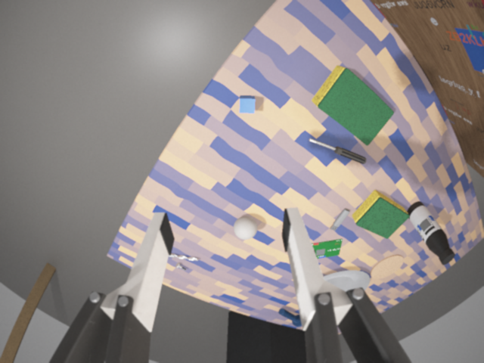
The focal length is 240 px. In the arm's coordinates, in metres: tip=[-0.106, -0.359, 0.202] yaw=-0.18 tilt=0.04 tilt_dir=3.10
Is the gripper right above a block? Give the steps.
Block: at (247, 103)
Spot straight below the gripper: (236, 115)
Error right in the picture ≈ 0.016 m
Error up in the picture ≈ 0.020 m
Picture right, in the arm's axes = (cos(yaw), sin(yaw)) = (cos(-0.18), sin(-0.18)) = (0.984, -0.179)
Picture up, in the arm's axes = (-sin(yaw), cos(yaw)) = (0.179, 0.984)
Move = error right · picture right + error up · picture up = 0.016 · (0.984, -0.179) + 0.020 · (0.179, 0.984) = (0.019, 0.017) m
Target = tip + move = (-0.106, -0.359) + (0.019, 0.017) = (-0.087, -0.342) m
Distance to move = √(0.019² + 0.017²) = 0.025 m
Lined up (within 0.02 m)? 0.025 ≥ 0.02, so no
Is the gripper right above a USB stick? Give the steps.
USB stick: at (339, 219)
Spot straight below the gripper: (236, 115)
Error right in the picture ≈ 0.177 m
Error up in the picture ≈ -0.187 m
Picture right, in the arm's axes = (cos(yaw), sin(yaw)) = (cos(-0.18), sin(-0.18)) = (0.984, -0.179)
Picture up, in the arm's axes = (-sin(yaw), cos(yaw)) = (0.179, 0.984)
Move = error right · picture right + error up · picture up = 0.177 · (0.984, -0.179) + (-0.187) · (0.179, 0.984) = (0.141, -0.216) m
Target = tip + move = (-0.106, -0.359) + (0.141, -0.216) = (0.035, -0.575) m
Distance to move = √(0.141² + (-0.216)²) = 0.258 m
Lined up (within 0.02 m)? 0.258 ≥ 0.02, so no
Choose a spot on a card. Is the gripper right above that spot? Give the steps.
Card: at (327, 248)
Spot straight below the gripper: (236, 115)
Error right in the picture ≈ 0.175 m
Error up in the picture ≈ -0.275 m
Picture right, in the arm's axes = (cos(yaw), sin(yaw)) = (cos(-0.18), sin(-0.18)) = (0.984, -0.179)
Picture up, in the arm's axes = (-sin(yaw), cos(yaw)) = (0.179, 0.984)
Move = error right · picture right + error up · picture up = 0.175 · (0.984, -0.179) + (-0.275) · (0.179, 0.984) = (0.123, -0.302) m
Target = tip + move = (-0.106, -0.359) + (0.123, -0.302) = (0.017, -0.661) m
Distance to move = √(0.123² + (-0.302)²) = 0.326 m
Lined up (within 0.02 m)? 0.326 ≥ 0.02, so no
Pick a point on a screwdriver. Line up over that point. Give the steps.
Screwdriver: at (343, 152)
Spot straight below the gripper: (236, 115)
Error right in the picture ≈ 0.154 m
Error up in the picture ≈ -0.051 m
Picture right, in the arm's axes = (cos(yaw), sin(yaw)) = (cos(-0.18), sin(-0.18)) = (0.984, -0.179)
Picture up, in the arm's axes = (-sin(yaw), cos(yaw)) = (0.179, 0.984)
Move = error right · picture right + error up · picture up = 0.154 · (0.984, -0.179) + (-0.051) · (0.179, 0.984) = (0.142, -0.078) m
Target = tip + move = (-0.106, -0.359) + (0.142, -0.078) = (0.036, -0.437) m
Distance to move = √(0.142² + (-0.078)²) = 0.162 m
Lined up to begin with (within 0.02 m)? 0.162 ≥ 0.02, so no
